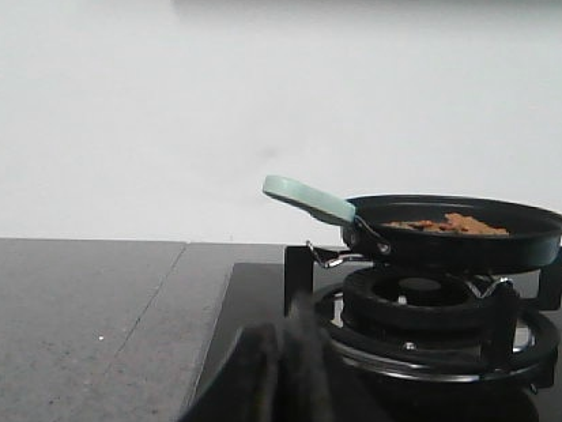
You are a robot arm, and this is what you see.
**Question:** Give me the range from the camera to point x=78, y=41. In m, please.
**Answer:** 0.715 metres

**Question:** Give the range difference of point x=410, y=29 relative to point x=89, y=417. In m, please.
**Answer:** 0.347 metres

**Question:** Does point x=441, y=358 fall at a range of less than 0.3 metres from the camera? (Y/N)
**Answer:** N

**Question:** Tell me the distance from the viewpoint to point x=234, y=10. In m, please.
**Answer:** 0.707 metres

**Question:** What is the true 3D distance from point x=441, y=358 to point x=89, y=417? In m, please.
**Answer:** 0.206 metres

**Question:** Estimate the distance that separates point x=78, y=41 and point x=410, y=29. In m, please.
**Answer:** 0.351 metres

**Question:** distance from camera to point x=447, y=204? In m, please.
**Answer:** 0.550 metres

